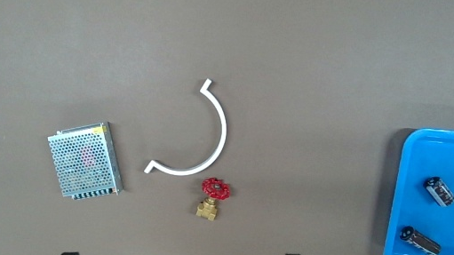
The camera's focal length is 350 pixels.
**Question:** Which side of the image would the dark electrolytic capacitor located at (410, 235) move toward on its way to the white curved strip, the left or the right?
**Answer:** left

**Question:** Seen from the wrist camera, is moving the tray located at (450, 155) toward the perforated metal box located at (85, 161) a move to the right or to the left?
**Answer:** left

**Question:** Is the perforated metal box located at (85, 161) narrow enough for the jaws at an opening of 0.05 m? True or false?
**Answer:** false

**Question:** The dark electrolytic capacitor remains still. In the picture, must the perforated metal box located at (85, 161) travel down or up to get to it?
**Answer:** down

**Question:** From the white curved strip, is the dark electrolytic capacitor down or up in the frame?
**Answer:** down

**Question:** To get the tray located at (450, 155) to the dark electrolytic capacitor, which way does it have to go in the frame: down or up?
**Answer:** down

